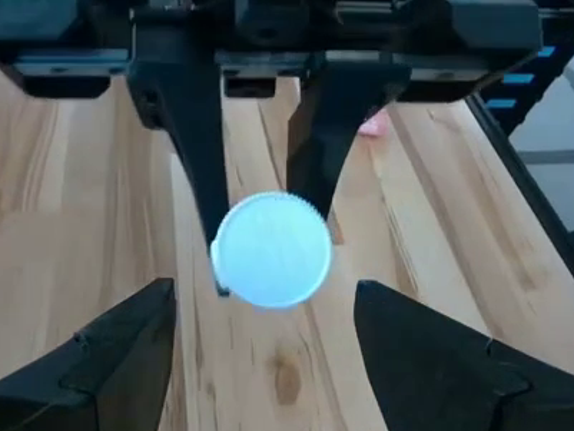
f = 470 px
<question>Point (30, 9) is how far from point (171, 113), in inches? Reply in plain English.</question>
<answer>Measured in 3D, the distance from point (171, 113) to point (30, 9) is 2.3 in.</answer>
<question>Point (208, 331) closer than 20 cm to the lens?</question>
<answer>no</answer>
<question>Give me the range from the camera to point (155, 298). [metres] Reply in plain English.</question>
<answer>From the viewpoint of this photo, point (155, 298) is 0.089 m away.</answer>
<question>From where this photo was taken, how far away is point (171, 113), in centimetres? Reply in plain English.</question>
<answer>Seen from the camera, point (171, 113) lies at a depth of 14.8 cm.</answer>
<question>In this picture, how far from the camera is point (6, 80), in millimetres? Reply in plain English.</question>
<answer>Point (6, 80) is at a depth of 403 mm.</answer>
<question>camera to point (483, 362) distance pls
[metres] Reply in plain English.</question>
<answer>The z-distance from the camera to point (483, 362) is 0.071 m.</answer>
